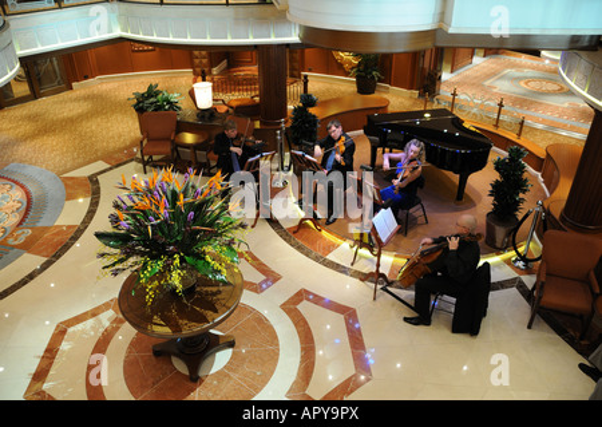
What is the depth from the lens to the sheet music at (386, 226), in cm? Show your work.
Opposite edges: (378, 211), (391, 237)
True size across the line of sight ≈ 31.1 cm
Apparent size = √((391 − 378)² + (237 − 211)²) = 29 px
Focal length ≈ 470 px
Distance from the camera = focal length × true size ÷ apparent size = 470 × 31.1 ÷ 29 = 504.0 cm
